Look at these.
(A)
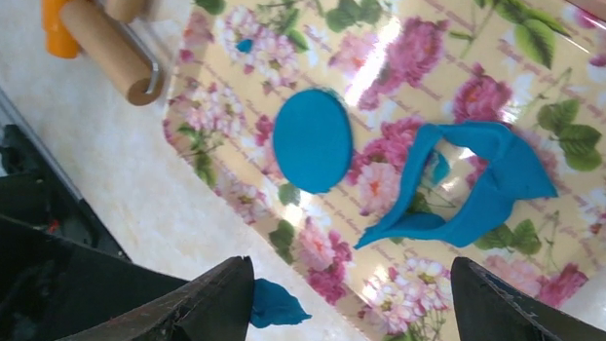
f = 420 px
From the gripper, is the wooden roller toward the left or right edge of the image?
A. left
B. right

A

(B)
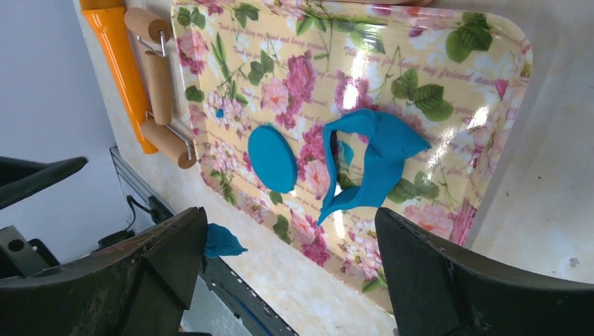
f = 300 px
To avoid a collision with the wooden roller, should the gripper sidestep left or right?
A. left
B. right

B

